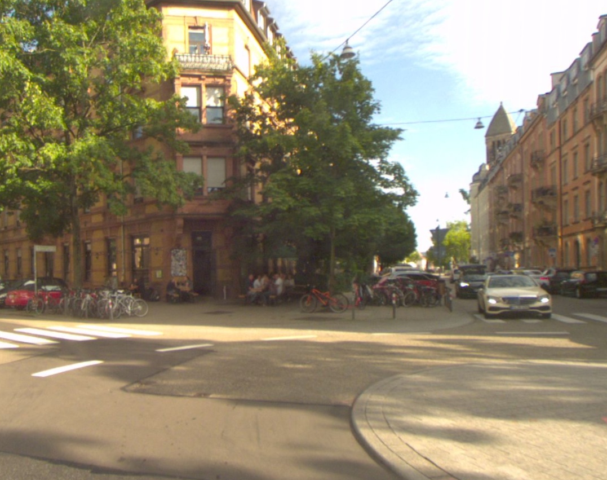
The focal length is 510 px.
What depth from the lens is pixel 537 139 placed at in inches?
2346

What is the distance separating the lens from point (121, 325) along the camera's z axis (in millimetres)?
16312

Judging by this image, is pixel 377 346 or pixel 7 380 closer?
pixel 7 380

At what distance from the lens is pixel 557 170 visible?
168 ft

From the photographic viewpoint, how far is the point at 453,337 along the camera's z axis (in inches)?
525

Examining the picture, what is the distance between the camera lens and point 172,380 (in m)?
7.50

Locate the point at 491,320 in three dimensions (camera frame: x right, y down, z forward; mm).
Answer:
(5768, 2683, 18367)

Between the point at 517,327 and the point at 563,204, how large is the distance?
37.0 m

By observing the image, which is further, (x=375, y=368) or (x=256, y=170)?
(x=256, y=170)

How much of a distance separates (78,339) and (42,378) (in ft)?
17.7

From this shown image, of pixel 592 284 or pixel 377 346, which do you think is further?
pixel 592 284

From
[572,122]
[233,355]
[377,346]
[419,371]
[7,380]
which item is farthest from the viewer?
[572,122]

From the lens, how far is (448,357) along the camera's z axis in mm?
9990

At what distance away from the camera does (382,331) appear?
1460 centimetres

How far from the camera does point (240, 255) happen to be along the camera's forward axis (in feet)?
89.7

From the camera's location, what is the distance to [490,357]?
9.84 m

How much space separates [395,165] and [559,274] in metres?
18.8

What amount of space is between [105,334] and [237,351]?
538 cm

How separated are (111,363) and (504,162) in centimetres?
7726

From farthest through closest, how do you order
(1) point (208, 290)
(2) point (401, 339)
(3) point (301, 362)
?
(1) point (208, 290), (2) point (401, 339), (3) point (301, 362)

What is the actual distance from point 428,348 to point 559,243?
42.7 metres

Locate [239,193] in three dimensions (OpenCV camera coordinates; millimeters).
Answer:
(-3223, -2117, 23662)

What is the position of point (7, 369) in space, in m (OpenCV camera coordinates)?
(-5.33, 2.31, 8.16)
